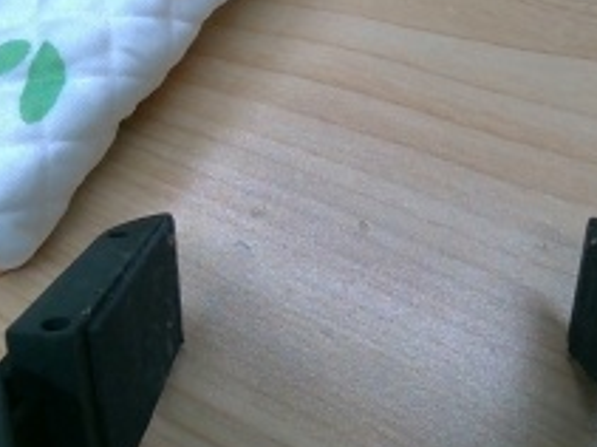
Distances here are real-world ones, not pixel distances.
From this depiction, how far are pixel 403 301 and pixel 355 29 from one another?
0.216 feet

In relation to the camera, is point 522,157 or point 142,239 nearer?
point 142,239

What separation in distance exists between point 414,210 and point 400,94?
28 mm

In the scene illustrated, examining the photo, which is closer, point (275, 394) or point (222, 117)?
point (275, 394)

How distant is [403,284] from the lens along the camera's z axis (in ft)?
0.354

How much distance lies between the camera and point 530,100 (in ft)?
0.416

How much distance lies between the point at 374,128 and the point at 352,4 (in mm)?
37

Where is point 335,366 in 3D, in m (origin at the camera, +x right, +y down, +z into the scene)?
(0.006, 0.024, 0.101)

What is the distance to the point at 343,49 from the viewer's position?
13.6 cm

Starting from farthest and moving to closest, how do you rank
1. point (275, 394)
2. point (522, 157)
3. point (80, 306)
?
point (522, 157) → point (275, 394) → point (80, 306)

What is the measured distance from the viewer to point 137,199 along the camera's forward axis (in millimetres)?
119

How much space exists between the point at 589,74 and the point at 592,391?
6.9cm

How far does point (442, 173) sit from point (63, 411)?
83 millimetres

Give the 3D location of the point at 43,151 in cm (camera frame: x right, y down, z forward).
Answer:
(-4.1, -1.1, 10.0)

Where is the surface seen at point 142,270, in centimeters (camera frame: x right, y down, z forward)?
(-1.9, 0.6, 7.5)

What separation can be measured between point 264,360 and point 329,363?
0.011 meters

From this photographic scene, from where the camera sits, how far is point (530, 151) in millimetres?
120

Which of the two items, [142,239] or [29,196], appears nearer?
[142,239]

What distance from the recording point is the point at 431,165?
0.393 feet

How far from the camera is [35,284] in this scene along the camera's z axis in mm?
111

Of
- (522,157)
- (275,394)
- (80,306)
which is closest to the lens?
(80,306)

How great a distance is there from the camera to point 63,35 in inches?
4.10

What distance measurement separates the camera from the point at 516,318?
0.104 m
